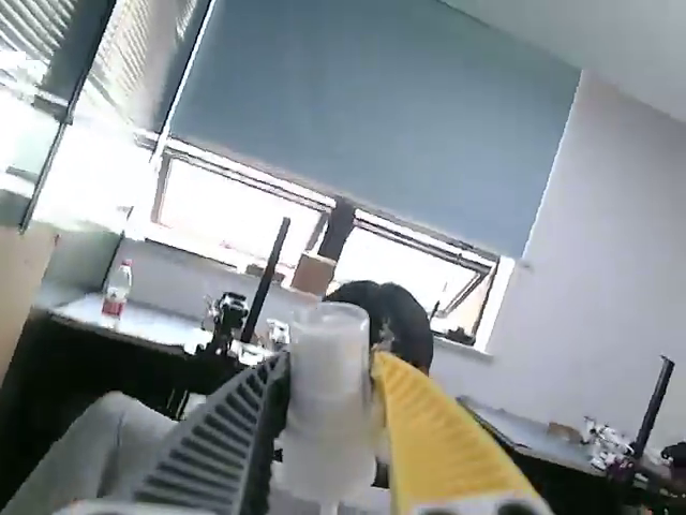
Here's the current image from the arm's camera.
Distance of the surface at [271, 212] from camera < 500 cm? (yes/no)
Yes

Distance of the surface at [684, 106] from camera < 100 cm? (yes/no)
No

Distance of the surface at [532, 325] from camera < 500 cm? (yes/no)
Yes

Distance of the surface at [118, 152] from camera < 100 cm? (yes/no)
No

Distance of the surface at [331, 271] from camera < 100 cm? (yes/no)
No

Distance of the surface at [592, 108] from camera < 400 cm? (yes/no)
Yes

